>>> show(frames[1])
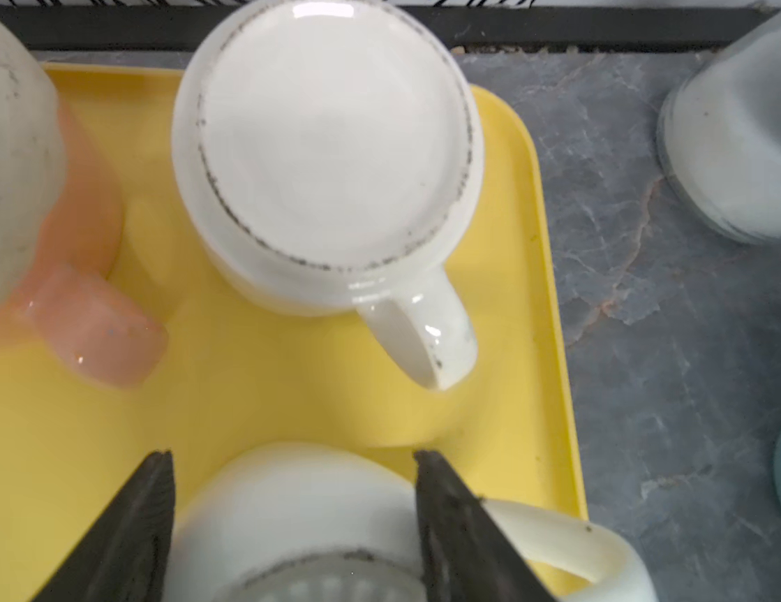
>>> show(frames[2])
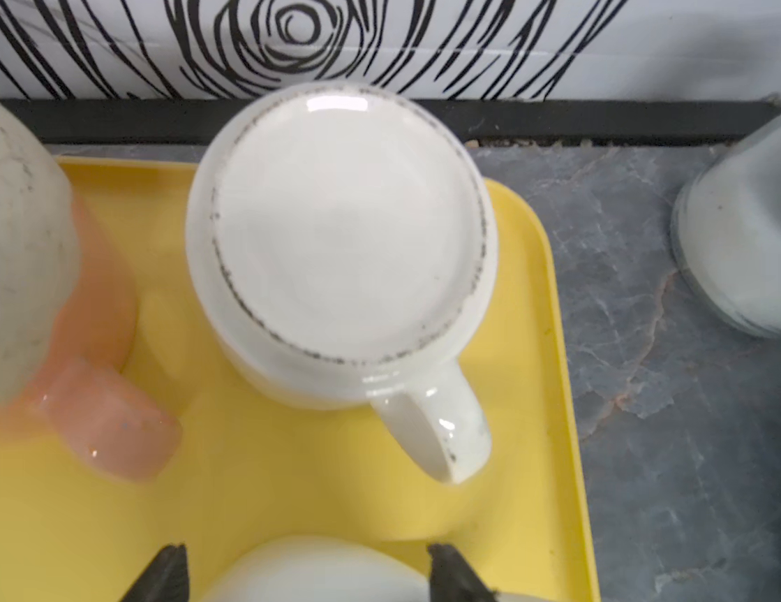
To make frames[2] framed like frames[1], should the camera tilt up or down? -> down
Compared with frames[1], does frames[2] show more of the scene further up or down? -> up
